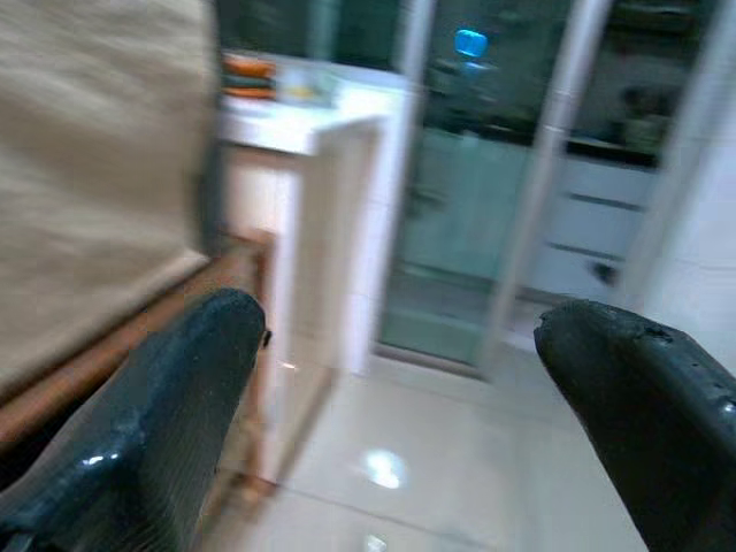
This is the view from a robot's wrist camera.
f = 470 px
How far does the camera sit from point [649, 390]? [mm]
It's about 70 mm away.
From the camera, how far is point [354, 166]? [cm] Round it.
The depth is 101 cm.
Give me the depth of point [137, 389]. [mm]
About 63 mm from the camera.
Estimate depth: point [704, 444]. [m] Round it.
0.06 m, roughly.
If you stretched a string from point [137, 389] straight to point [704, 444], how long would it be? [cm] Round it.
That's roughly 8 cm.
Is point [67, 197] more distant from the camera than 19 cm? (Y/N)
Y
